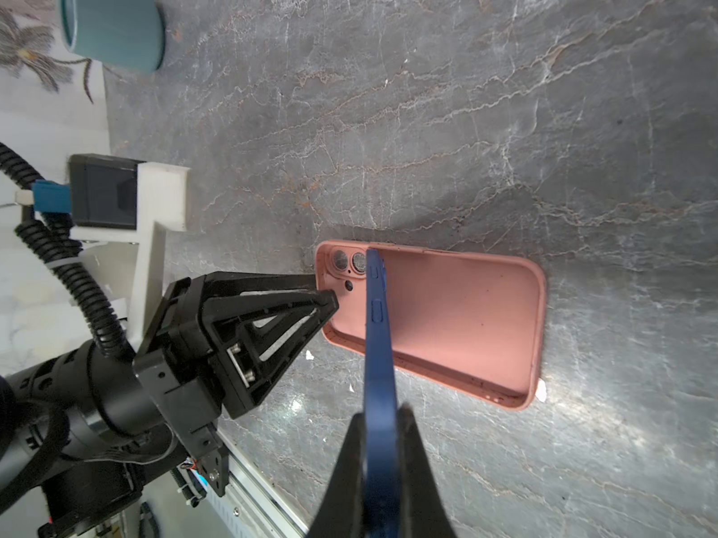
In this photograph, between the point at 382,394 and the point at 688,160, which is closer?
the point at 382,394

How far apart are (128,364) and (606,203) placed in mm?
247

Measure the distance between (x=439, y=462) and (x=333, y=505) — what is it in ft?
0.536

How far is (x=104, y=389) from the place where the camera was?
17.3 centimetres

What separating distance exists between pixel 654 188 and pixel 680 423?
91mm

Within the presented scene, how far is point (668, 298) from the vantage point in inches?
4.46

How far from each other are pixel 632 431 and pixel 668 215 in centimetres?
8.9

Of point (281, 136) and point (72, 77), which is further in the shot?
point (72, 77)

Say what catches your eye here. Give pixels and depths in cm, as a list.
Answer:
- pink phone case (453, 316): 17.3 cm

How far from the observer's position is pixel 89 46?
0.324 m

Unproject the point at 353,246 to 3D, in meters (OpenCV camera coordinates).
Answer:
(-0.003, -0.015, 0.213)

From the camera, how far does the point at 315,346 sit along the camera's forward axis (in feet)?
0.864

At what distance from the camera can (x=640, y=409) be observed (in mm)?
125

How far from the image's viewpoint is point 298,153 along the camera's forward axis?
0.788ft

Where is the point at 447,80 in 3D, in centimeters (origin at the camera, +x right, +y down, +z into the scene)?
(4.7, -9.4, 15.7)

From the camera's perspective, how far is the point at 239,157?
0.965 ft

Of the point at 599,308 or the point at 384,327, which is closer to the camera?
the point at 384,327

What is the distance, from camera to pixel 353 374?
23.9 cm
